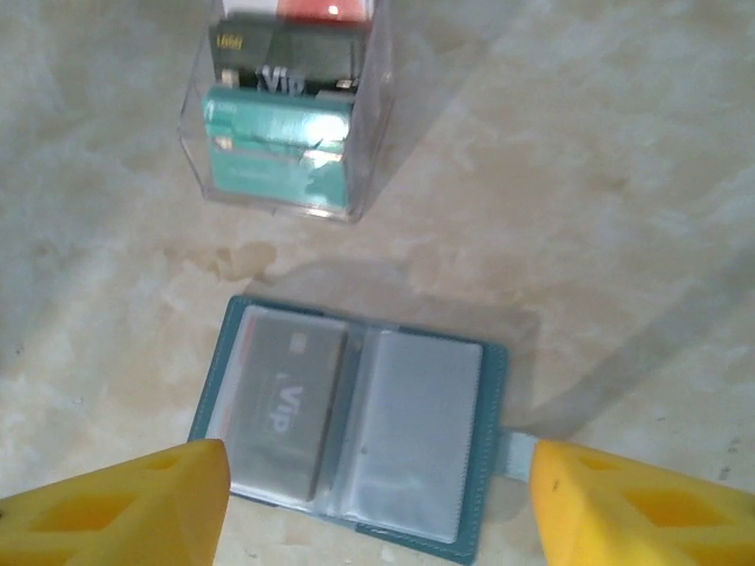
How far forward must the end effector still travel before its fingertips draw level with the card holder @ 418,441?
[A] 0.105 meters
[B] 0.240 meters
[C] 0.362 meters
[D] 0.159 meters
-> A
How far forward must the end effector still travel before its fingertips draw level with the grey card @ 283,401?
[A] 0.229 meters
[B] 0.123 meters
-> B
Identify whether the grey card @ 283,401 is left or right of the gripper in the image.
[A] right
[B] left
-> B
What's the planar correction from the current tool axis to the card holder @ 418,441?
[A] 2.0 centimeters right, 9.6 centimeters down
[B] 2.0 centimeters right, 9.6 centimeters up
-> A
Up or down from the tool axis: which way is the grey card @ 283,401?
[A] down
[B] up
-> A
